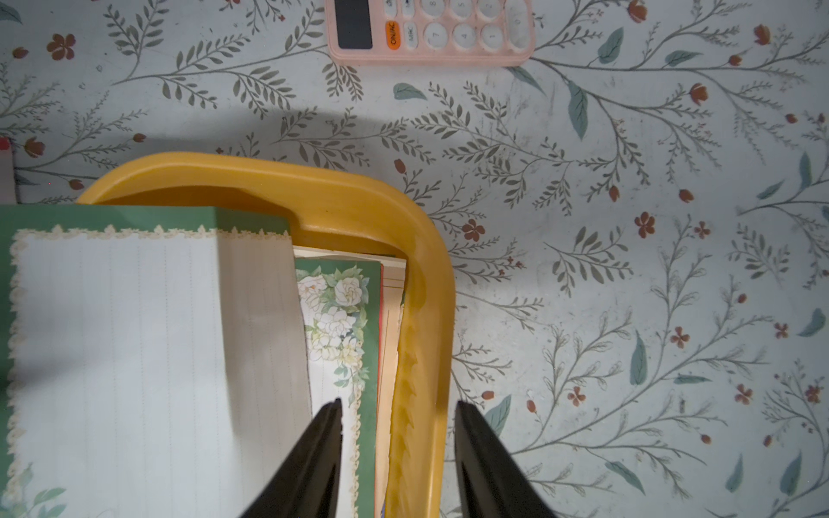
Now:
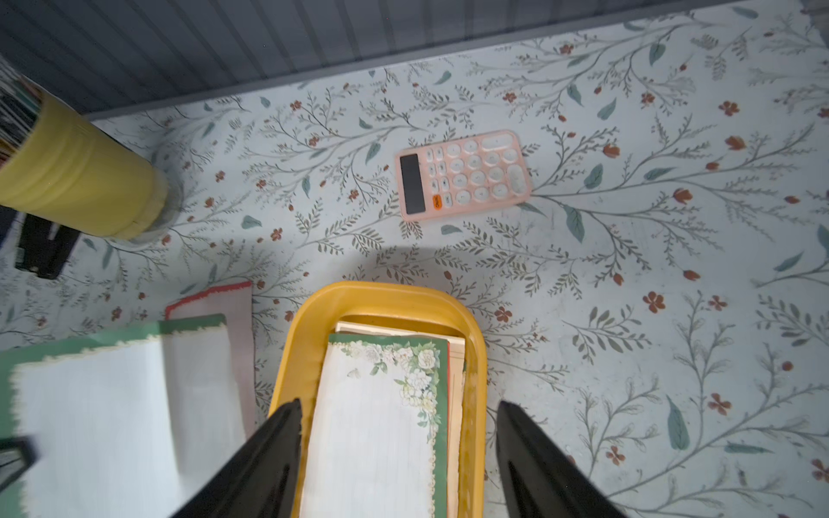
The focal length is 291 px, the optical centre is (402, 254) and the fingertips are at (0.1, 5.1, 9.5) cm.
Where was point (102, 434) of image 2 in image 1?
out of view
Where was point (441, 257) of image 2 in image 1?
[392, 137]
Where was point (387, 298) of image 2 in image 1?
[295, 197]
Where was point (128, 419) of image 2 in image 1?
out of view
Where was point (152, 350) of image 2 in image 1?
out of view
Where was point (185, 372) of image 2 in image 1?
out of view
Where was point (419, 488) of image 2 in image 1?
[342, 466]
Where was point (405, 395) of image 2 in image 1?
[315, 346]
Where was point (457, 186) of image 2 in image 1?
[428, 14]
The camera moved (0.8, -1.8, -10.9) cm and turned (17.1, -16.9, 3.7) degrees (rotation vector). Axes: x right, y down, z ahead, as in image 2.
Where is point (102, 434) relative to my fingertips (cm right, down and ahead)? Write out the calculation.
Match in image 1: out of view, so can't triangulate
Estimated depth ≈ 17.5 cm
Right of the camera ≈ -18.1 cm
Down from the camera ≈ 10.1 cm
From the fingertips = (right, down, depth) - fingertips = (-18.1, 10.1, 17.5) - (0.1, 5.1, 9.5) = (-18.2, 5.0, 8.0) cm
Between the fingers? no
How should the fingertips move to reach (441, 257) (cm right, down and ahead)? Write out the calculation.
Match in image 1: (392, 137)
Lens distortion: small
With the camera's turn undone = (392, 137) rotated by (-17.1, 16.9, -3.7) degrees = (473, 226)
Disparity in x = 473 - 441 = 32 px
Pixels from centre = 473 - 402 = 71 px
Depth = (focal length * move right - pixels from centre * move ahead) / disparity = (291 * 0.8 - 71 * (-10.9)) / 32 = (232.8 - (-773.9)) / 32 = 1006.7 / 32 = 31.5 cm
Right of the camera = (x - centre x) * depth / focal length = (441 - 402) * 31.5 / 291 = 4.2 cm
Down from the camera = (y - centre y) * depth / focal length = (257 - 254) * 31.5 / 291 = 0.3 cm
From the fingertips = (right, down, depth) - fingertips = (4.2, 0.3, 31.5) - (0.1, 5.1, 9.5) = (4.1, -4.8, 22.0) cm
Between the fingers? no
